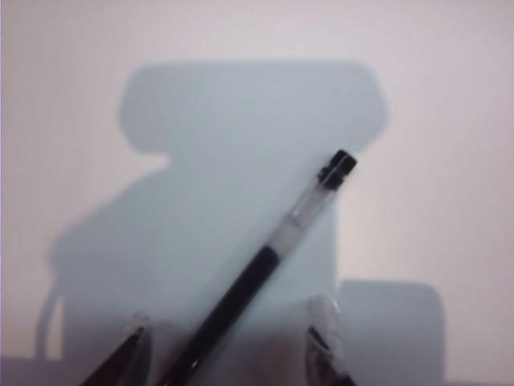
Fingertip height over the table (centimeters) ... 2.2
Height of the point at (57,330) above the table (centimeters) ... 0.0
